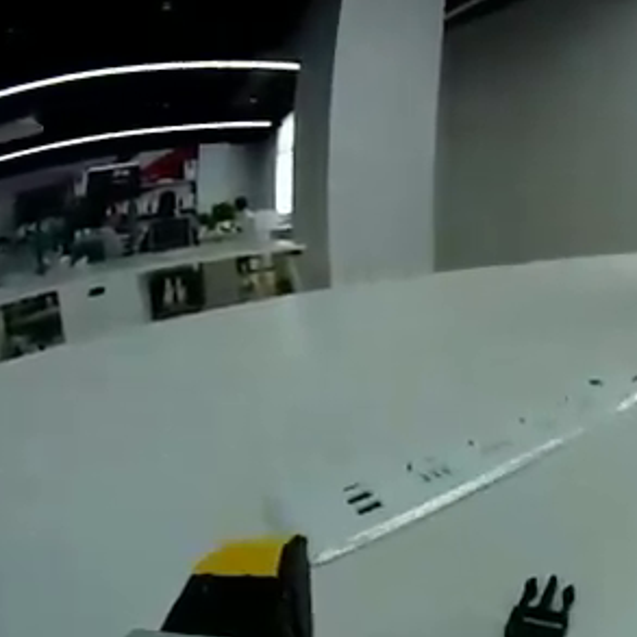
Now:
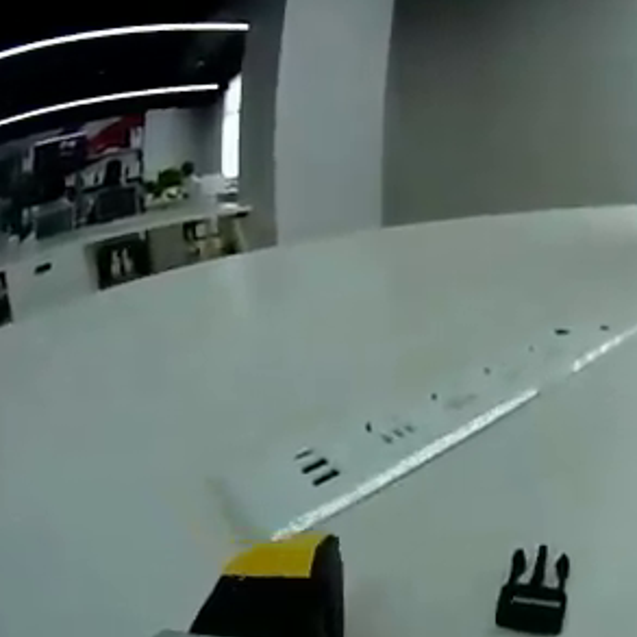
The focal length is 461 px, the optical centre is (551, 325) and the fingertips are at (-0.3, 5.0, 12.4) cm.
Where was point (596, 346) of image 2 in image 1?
[630, 395]
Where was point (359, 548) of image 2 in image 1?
[391, 571]
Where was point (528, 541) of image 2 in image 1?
[542, 571]
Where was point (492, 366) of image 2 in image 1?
[527, 415]
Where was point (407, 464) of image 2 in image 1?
[441, 500]
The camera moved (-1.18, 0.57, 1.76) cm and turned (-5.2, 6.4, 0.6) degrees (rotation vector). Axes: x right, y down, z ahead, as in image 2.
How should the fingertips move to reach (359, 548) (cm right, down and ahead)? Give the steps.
Same point in image 1: (391, 571)
Lens distortion: too large to triangulate
Depth by eye ≈ 13.1 cm
Right of the camera ≈ -6.4 cm
Down from the camera ≈ 7.5 cm
Offset = (right, down, depth) − fingertips = (-6.4, 7.5, 13.1) − (-0.3, 5.0, 12.4) = (-6.1, 2.5, 0.7) cm
Between the fingers? no
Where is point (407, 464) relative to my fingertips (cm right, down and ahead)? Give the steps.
Same point in image 1: (441, 500)
Lens distortion: too large to triangulate
Depth by eye ≈ 17.9 cm
Right of the camera ≈ -6.0 cm
Down from the camera ≈ 5.8 cm
Offset = (right, down, depth) − fingertips = (-6.0, 5.8, 17.9) − (-0.3, 5.0, 12.4) = (-5.7, 0.8, 5.5) cm
Between the fingers? no
